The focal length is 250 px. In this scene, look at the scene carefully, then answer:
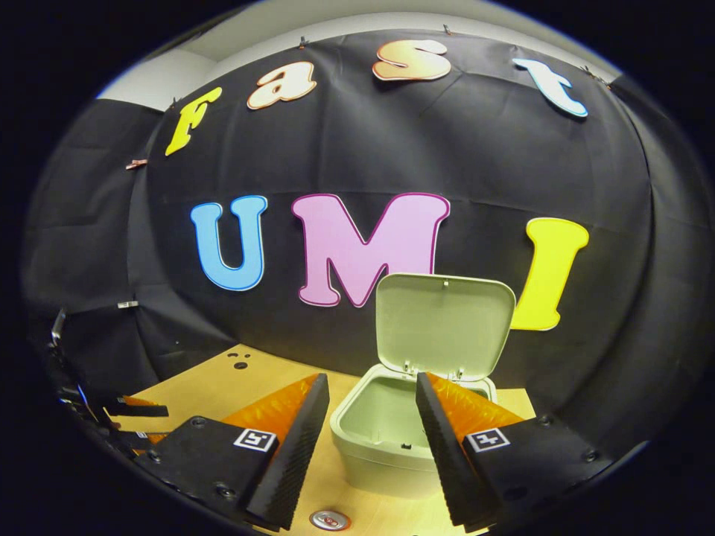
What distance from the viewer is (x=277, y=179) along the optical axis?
20.76 inches

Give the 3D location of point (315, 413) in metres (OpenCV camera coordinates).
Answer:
(-0.024, 0.086, 0.103)

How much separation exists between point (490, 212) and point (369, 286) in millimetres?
312

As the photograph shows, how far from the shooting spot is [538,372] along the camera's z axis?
459 millimetres

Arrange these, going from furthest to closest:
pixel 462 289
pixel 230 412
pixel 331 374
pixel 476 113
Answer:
pixel 331 374 → pixel 230 412 → pixel 476 113 → pixel 462 289

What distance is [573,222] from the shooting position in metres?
0.333

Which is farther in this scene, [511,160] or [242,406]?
[242,406]

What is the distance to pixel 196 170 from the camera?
1.881 ft

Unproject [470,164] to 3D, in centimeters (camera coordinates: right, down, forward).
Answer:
(21.8, -23.6, 39.4)

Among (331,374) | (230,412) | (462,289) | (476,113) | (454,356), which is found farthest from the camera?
(331,374)

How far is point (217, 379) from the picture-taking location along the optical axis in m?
0.611

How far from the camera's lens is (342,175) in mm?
480

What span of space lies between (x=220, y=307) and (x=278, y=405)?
2.530ft

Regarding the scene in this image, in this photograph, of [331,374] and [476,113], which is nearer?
[476,113]

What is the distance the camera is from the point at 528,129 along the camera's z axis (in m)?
0.324

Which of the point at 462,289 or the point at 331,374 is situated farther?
the point at 331,374

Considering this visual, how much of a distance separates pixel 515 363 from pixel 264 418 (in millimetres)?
635

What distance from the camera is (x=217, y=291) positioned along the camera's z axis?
2.281 feet

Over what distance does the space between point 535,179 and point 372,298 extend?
468mm

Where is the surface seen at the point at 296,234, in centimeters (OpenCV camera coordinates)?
(-14.5, -9.1, 54.9)

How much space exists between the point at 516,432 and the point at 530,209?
0.471 m

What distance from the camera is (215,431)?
58 mm

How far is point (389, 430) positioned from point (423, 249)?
441 mm
